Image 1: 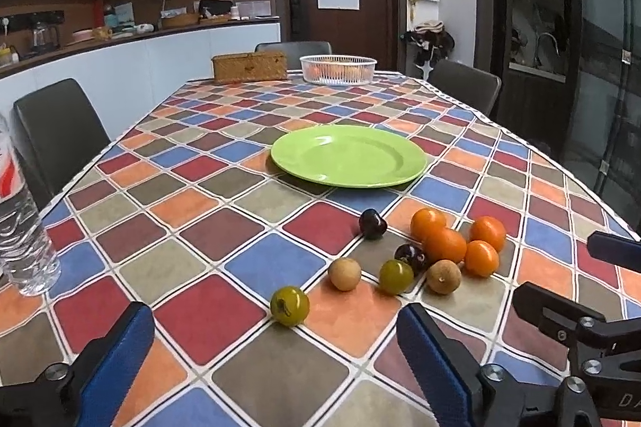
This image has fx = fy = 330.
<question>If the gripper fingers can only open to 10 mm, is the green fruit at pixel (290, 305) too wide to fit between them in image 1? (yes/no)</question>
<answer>Yes</answer>
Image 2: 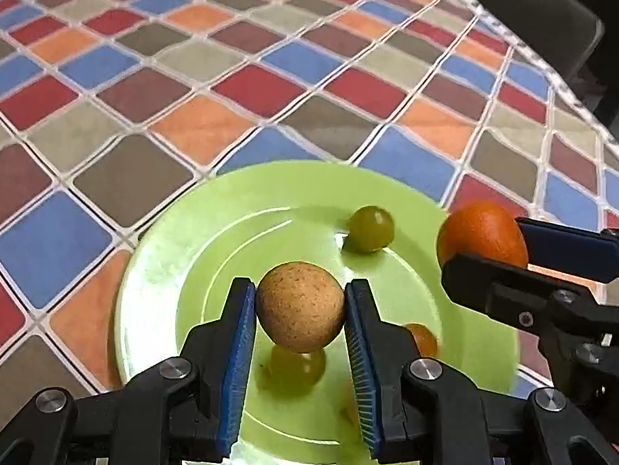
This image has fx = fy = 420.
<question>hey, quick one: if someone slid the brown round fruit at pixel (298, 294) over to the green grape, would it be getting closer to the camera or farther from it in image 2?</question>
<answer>Farther</answer>
